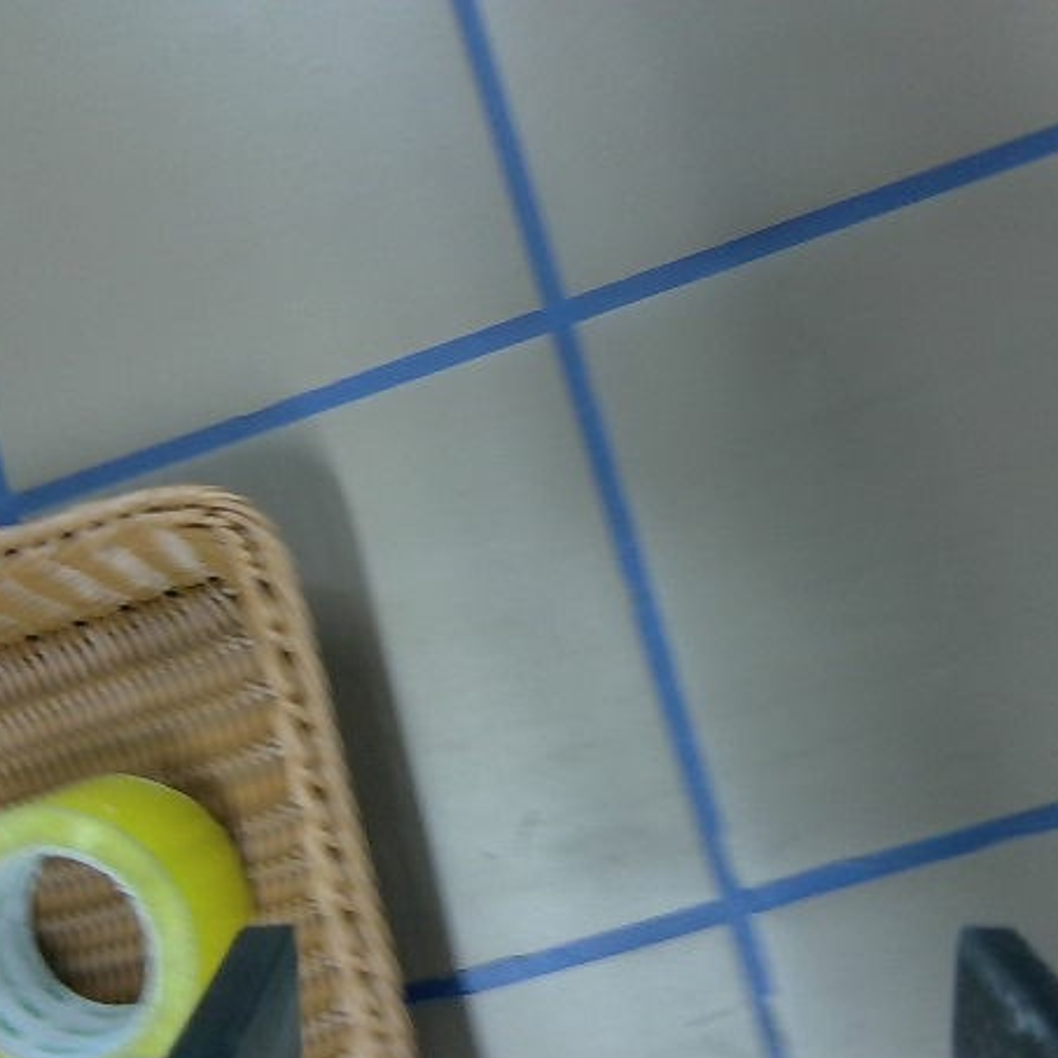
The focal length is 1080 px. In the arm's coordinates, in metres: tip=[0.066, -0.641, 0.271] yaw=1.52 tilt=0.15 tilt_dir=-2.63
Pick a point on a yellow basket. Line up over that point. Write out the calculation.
Yellow basket: pixel (1, 666)
Going straight down, the gripper lands at: (628, 717)
Error right in the image ~ -0.259 m
Error up in the image ~ 0.023 m
Image right, in the arm's axes = (cos(yaw), sin(yaw)) = (cos(1.52), sin(1.52)) = (0.051, 0.999)
Image up, in the arm's axes = (-sin(yaw), cos(yaw)) = (-0.999, 0.051)
Move = error right * image right + error up * image up = -0.259 * (0.051, 0.999) + 0.023 * (-0.999, 0.051) = (-0.036, -0.258) m
New position = tip + move = (0.066, -0.641) + (-0.036, -0.258) = (0.030, -0.899) m
Distance to move = sqrt((-0.036)**2 + (-0.258)**2) = 0.260 m
Lined up to begin with (within 0.02 m)? 0.260 >= 0.02, so no
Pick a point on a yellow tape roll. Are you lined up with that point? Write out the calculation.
Yellow tape roll: pixel (5, 1021)
Going straight down, the gripper lands at: (628, 717)
Error right in the image ~ -0.236 m
Error up in the image ~ -0.108 m
Image right, in the arm's axes = (cos(yaw), sin(yaw)) = (cos(1.52), sin(1.52)) = (0.051, 0.999)
Image up, in the arm's axes = (-sin(yaw), cos(yaw)) = (-0.999, 0.051)
Move = error right * image right + error up * image up = -0.236 * (0.051, 0.999) + (-0.108) * (-0.999, 0.051) = (0.096, -0.241) m
New position = tip + move = (0.066, -0.641) + (0.096, -0.241) = (0.162, -0.882) m
Distance to move = sqrt(0.096**2 + (-0.241)**2) = 0.259 m
Lined up (within 0.02 m)? 0.259 >= 0.02, so no
